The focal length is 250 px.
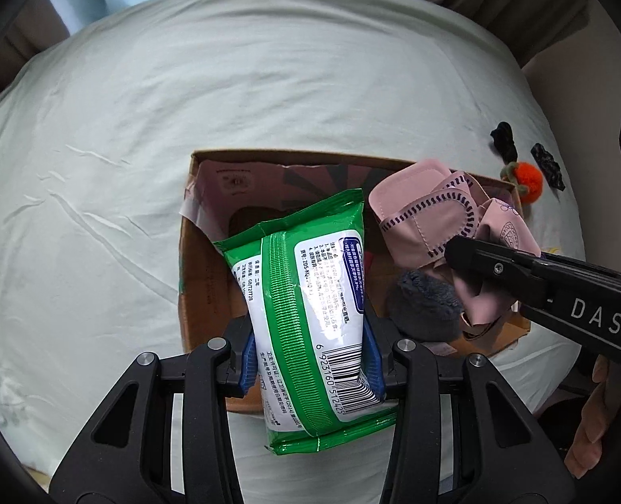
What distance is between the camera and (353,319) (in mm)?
85

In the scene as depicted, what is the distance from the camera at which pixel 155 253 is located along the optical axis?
0.201 metres

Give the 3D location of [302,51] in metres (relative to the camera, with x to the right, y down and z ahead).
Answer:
(-0.012, -0.285, 0.263)

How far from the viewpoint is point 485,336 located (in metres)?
0.137

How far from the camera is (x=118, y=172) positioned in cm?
20.2

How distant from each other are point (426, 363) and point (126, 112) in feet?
1.239

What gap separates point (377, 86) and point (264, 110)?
16.3 cm

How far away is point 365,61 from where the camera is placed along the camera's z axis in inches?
10.96

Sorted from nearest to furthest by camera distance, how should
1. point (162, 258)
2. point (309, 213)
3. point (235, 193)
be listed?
point (309, 213) < point (235, 193) < point (162, 258)

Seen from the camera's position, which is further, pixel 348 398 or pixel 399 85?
pixel 399 85

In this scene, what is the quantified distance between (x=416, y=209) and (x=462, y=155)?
0.784 ft

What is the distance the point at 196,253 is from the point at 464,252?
0.501 feet

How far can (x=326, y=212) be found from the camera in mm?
103

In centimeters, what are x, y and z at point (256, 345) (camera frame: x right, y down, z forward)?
(-2.0, 3.5, 8.6)

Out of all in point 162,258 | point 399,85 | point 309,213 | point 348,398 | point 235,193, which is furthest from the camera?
point 399,85

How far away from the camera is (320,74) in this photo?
0.261 metres

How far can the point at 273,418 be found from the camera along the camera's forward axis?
81 millimetres

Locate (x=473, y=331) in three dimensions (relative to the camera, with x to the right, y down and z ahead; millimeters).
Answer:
(114, 57, 138)

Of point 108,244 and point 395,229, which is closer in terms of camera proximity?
point 395,229

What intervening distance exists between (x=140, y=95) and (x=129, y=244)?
0.671 feet

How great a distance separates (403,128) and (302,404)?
0.310 meters

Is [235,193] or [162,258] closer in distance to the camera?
[235,193]

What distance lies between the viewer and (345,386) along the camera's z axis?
0.256 ft
